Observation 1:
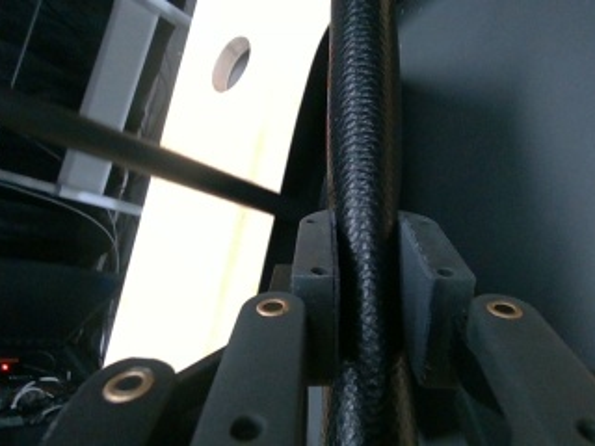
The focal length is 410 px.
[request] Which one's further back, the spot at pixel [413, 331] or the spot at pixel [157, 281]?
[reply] spot at pixel [157, 281]
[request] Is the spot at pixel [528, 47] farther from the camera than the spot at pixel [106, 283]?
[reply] no
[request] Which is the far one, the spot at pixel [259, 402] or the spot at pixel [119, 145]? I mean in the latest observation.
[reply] spot at pixel [119, 145]
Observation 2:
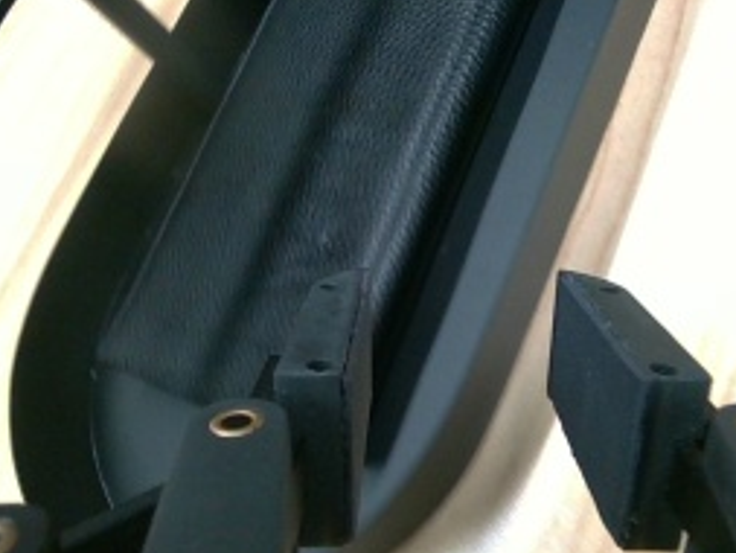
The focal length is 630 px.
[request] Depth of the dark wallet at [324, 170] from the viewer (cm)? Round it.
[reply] 19
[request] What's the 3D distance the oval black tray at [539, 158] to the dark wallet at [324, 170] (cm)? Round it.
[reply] 7
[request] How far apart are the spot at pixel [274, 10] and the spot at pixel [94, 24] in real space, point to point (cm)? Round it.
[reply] 15
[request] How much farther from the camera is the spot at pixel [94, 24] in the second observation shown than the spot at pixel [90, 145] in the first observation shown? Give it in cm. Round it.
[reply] 20
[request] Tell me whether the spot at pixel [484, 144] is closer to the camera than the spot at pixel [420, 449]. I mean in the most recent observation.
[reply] no
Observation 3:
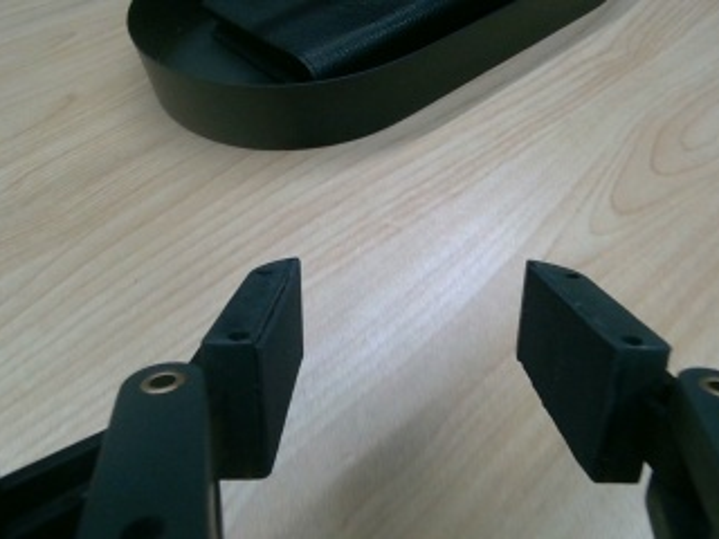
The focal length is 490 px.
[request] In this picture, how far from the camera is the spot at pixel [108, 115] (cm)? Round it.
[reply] 23
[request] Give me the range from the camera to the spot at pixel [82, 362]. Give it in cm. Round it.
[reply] 15
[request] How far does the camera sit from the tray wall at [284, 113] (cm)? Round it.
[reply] 19
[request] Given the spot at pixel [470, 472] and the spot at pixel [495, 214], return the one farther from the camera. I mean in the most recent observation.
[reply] spot at pixel [495, 214]
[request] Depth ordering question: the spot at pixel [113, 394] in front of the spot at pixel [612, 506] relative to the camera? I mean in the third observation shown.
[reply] no
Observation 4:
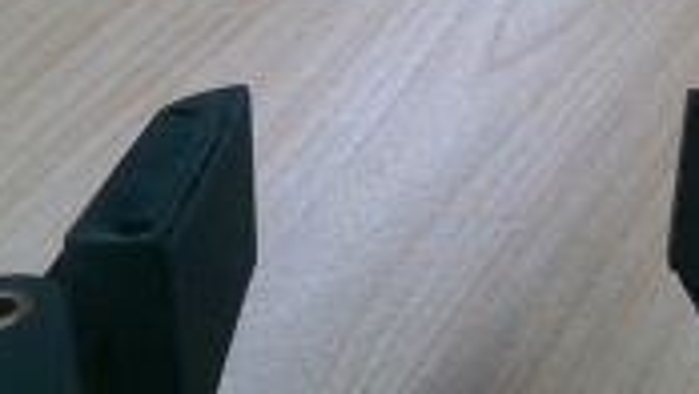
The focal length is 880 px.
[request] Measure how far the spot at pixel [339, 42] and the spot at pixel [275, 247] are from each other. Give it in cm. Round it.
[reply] 5
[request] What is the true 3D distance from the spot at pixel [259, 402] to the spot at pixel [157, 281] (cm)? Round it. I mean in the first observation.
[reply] 31
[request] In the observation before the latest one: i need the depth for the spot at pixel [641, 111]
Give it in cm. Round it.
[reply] 21
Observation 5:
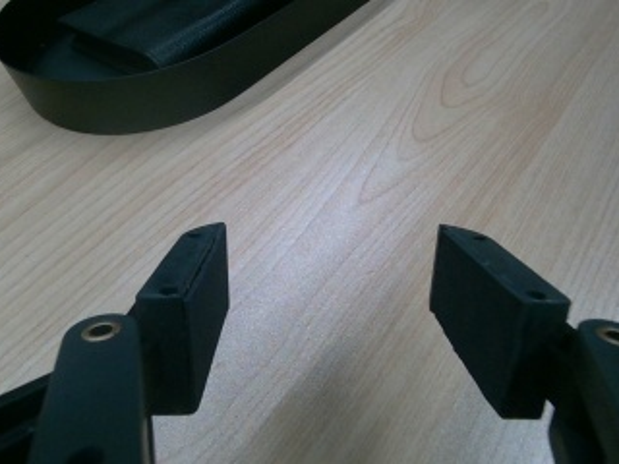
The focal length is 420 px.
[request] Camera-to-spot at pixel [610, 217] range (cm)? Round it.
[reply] 17
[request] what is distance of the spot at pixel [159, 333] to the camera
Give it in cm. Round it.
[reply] 7
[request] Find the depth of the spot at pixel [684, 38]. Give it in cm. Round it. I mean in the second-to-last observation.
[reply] 17
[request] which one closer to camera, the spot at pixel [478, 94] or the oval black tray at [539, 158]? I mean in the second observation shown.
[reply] oval black tray at [539, 158]
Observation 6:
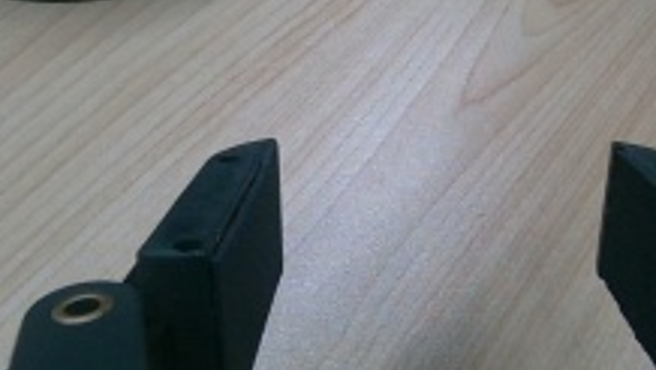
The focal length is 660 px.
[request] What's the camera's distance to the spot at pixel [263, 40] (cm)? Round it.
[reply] 19
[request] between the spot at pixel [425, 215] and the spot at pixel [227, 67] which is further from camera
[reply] spot at pixel [227, 67]
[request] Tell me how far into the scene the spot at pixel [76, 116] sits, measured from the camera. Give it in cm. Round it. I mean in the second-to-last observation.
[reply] 20
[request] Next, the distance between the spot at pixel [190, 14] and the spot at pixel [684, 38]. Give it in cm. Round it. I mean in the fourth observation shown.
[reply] 10
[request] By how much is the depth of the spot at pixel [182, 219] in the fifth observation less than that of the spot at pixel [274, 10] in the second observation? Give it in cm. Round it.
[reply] 6
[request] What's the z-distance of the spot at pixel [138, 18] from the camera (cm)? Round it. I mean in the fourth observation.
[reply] 18
